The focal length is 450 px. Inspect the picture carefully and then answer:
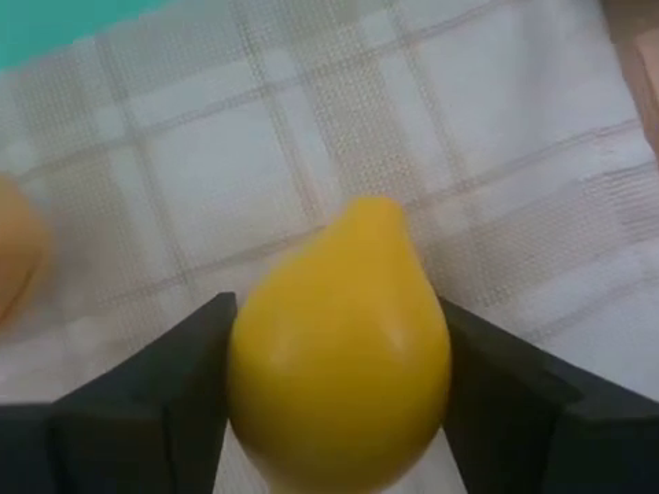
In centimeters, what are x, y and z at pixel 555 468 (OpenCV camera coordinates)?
(3.1, 3.0, 6.3)

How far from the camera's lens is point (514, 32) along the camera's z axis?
11.1cm

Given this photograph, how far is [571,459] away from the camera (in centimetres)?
6.0

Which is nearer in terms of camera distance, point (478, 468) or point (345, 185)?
point (478, 468)

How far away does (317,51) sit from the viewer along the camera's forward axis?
0.111m

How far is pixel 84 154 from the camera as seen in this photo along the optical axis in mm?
112

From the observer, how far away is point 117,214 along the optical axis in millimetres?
113

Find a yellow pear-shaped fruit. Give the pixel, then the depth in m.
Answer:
[337, 360], 0.074 m

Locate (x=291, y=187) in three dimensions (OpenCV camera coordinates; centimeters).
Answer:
(-1.0, -1.5, 11.2)

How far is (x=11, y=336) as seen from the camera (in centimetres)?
11.2

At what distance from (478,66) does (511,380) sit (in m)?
0.077

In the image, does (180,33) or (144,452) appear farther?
(180,33)

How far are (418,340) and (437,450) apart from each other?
49mm

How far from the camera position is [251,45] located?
0.111 m

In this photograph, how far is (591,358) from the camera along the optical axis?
11.2cm

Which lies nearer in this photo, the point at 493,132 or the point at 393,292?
the point at 393,292

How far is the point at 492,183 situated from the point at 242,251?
0.064 m

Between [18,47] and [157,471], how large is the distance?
117 mm
